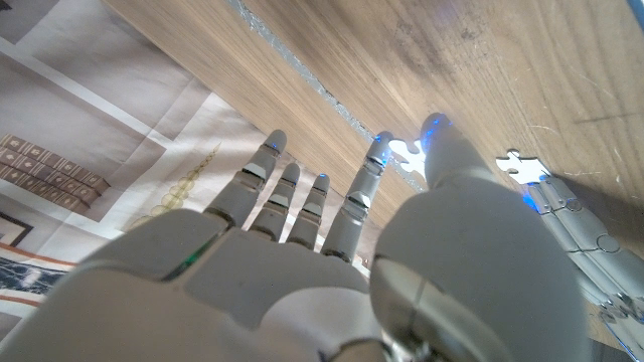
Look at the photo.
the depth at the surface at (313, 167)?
508 millimeters.
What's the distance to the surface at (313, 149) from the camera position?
419 millimeters.
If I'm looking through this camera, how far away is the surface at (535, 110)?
159 millimeters.
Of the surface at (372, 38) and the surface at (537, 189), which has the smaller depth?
The surface at (372, 38).
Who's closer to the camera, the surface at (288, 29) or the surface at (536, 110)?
The surface at (536, 110).
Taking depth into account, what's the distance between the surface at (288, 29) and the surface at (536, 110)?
210 millimeters.
